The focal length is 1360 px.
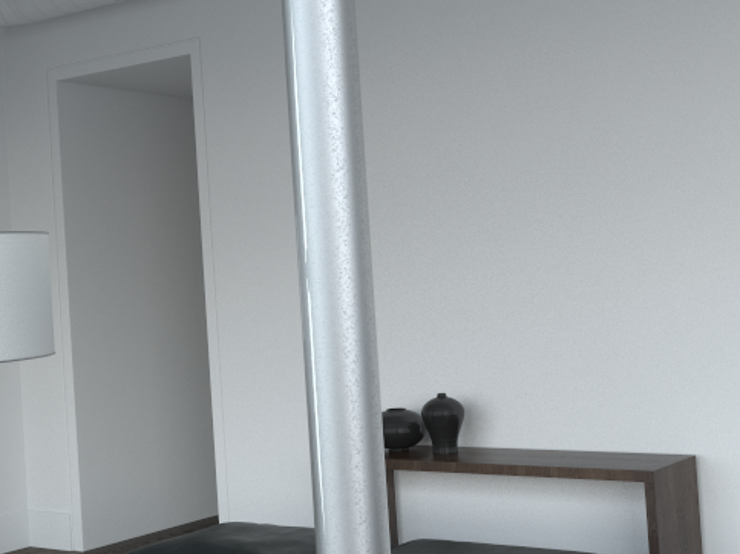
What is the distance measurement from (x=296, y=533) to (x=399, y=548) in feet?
1.50

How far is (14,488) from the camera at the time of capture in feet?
23.3

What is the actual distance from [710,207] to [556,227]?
61cm

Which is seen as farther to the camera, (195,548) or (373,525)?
(195,548)

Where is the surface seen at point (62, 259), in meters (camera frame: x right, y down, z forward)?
(-1.60, -0.09, 6.97)

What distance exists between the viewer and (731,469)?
501cm

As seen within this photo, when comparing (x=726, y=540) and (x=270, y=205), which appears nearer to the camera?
(x=726, y=540)

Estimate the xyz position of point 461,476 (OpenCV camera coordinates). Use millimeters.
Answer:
(375, 821, 5651)

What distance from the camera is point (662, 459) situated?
195 inches

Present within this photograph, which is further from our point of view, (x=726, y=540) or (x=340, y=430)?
(x=726, y=540)

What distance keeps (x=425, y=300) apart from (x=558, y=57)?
3.77 ft

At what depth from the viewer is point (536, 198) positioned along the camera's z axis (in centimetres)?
540

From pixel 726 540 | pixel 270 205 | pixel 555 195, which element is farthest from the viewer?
pixel 270 205

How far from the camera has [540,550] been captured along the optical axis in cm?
425

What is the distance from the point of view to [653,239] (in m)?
5.13

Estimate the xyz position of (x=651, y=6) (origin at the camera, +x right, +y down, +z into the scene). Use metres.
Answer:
(1.05, -1.01, 5.09)

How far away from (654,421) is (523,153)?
1155mm

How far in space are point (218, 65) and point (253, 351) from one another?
1.35 m

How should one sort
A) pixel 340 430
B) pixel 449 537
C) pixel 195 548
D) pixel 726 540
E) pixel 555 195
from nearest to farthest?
pixel 340 430 → pixel 195 548 → pixel 726 540 → pixel 555 195 → pixel 449 537

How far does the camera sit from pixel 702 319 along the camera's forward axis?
198 inches

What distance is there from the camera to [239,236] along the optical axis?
628 cm

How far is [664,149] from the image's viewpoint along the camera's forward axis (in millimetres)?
5091

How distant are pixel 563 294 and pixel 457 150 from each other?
75cm
